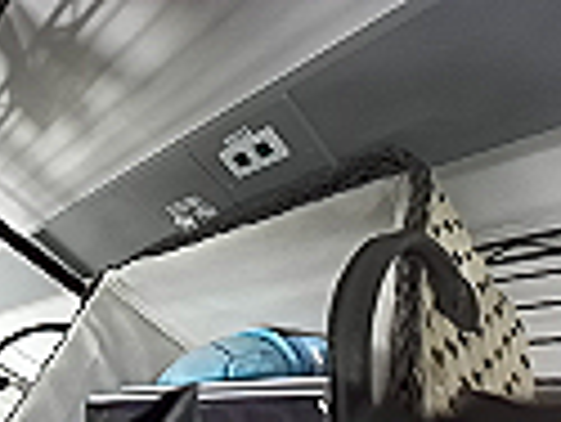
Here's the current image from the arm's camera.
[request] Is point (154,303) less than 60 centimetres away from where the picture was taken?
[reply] Yes
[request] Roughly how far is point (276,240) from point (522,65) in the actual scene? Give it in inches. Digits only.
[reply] 8
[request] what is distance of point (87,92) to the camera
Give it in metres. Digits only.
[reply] 0.43
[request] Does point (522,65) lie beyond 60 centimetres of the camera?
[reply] No
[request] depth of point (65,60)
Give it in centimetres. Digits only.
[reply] 41
